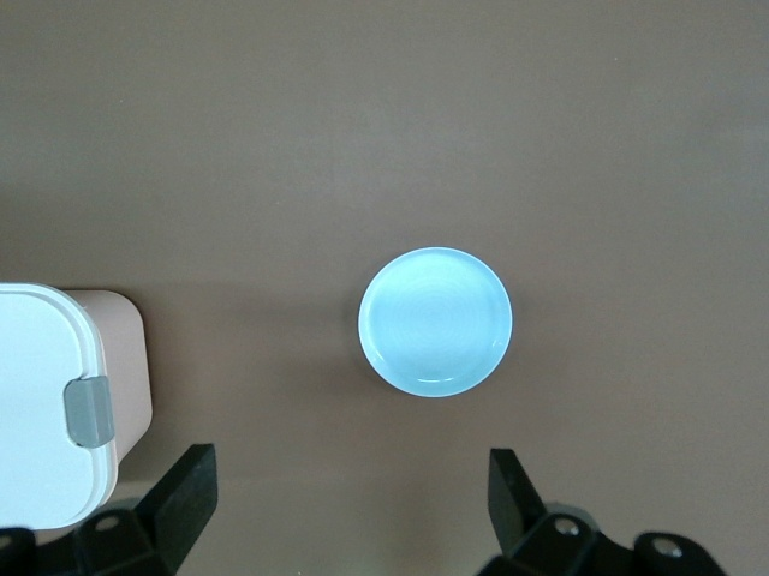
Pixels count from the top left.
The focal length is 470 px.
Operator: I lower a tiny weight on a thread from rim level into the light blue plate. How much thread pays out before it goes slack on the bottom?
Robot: 0.5 inches.
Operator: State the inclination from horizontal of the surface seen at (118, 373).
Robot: 77 degrees.
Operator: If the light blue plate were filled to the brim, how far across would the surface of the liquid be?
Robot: 6.8 inches.
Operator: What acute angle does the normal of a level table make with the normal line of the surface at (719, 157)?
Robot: 0 degrees.
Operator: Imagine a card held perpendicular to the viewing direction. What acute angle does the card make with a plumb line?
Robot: 82 degrees.
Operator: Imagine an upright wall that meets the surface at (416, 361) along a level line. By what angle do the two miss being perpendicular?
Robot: 3 degrees.
